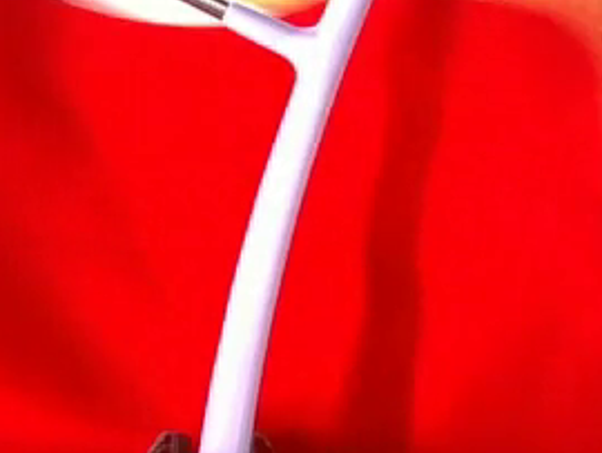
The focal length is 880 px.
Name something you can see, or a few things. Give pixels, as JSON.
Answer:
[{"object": "thin pale hanger", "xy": [284, 208]}]

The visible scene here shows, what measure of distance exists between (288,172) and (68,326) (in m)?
0.118

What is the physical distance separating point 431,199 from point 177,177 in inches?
3.05

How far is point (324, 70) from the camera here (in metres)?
0.126

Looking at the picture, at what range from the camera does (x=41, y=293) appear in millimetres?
221

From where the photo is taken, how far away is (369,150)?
268mm

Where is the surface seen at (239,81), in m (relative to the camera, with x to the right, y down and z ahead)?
(-0.019, -0.043, 0.269)

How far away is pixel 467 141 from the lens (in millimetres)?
284

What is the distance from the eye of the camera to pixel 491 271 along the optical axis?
10.53 inches

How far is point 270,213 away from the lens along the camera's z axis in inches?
4.75

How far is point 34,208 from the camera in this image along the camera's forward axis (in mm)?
232

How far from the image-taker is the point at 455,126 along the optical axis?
284 millimetres

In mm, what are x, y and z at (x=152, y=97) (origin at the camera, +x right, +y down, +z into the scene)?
(-44, -38, 260)
